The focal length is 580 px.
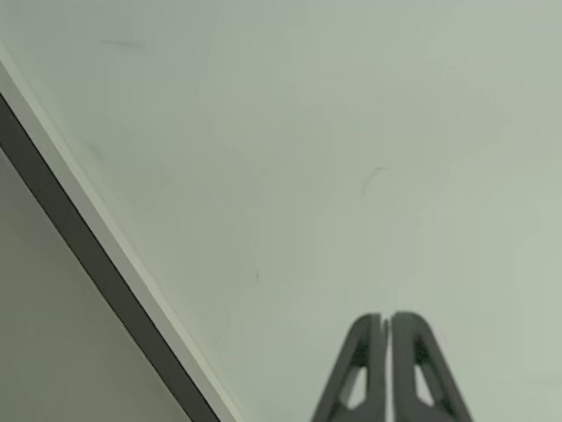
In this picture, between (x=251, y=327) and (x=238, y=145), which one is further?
(x=251, y=327)

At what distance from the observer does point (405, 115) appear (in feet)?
1.892

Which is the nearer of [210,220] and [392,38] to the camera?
[392,38]

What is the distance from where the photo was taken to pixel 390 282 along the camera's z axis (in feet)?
2.146

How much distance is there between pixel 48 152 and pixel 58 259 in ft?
0.403

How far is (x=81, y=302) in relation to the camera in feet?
2.370

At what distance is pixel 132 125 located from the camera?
65.9cm

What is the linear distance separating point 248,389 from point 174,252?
0.708 ft

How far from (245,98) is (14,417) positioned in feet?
1.283

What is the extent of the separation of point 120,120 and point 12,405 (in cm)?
31.0

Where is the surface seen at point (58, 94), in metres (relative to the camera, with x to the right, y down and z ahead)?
(-0.229, -0.120, 0.666)

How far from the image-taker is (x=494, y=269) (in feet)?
2.016

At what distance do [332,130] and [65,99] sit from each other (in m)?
0.285

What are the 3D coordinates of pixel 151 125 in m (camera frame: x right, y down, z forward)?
(-0.133, -0.088, 0.653)

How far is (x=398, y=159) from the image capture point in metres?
0.596

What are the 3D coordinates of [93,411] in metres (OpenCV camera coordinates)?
(-0.213, 0.230, 0.676)

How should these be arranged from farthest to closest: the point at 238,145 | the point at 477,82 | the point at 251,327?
1. the point at 251,327
2. the point at 238,145
3. the point at 477,82

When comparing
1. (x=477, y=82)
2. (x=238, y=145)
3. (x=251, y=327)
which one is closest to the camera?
(x=477, y=82)

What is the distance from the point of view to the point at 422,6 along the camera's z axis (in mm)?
535

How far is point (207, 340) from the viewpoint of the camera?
758mm

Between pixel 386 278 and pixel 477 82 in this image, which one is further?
pixel 386 278

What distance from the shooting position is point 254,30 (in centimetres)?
58.5

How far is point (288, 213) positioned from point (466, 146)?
0.675ft
